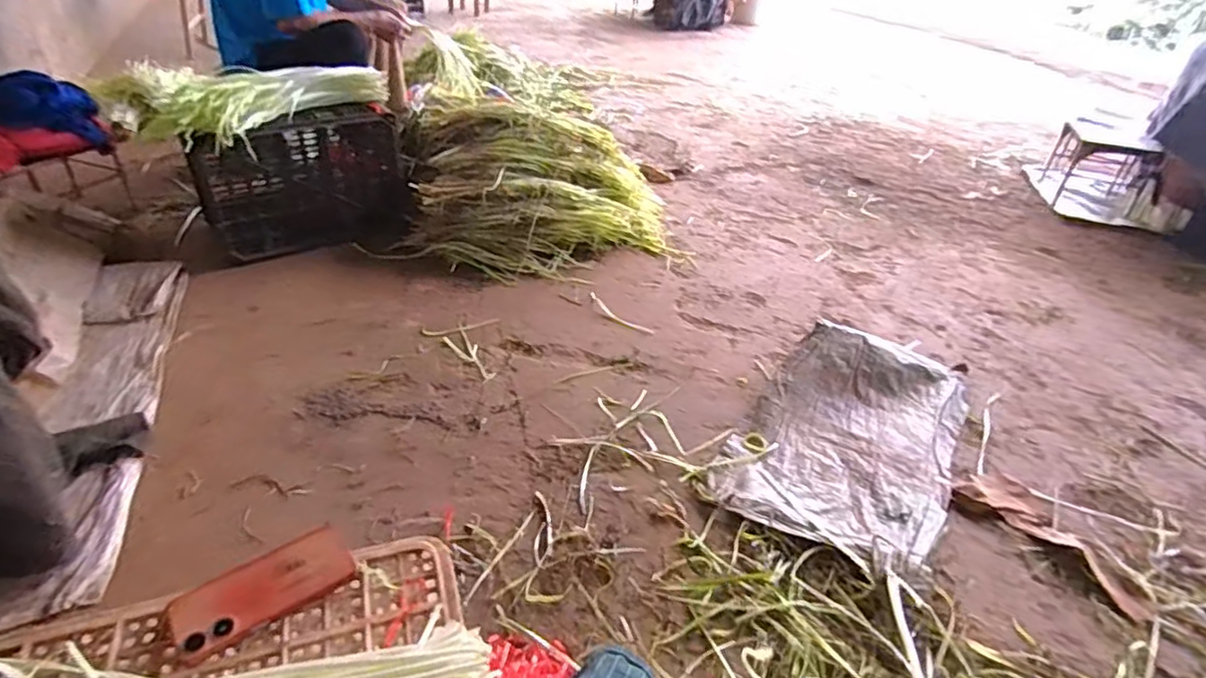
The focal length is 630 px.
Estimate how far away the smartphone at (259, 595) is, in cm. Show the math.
Edge pixels: (168, 640), (347, 546)
Real span across the view ≈ 20.2 cm
Span in pixels = √((347 - 168)² + (640 - 546)²) = 202 px
Depth = focal length · real span / span in pixels = 630 · 20.2 / 202 = 63.0 cm
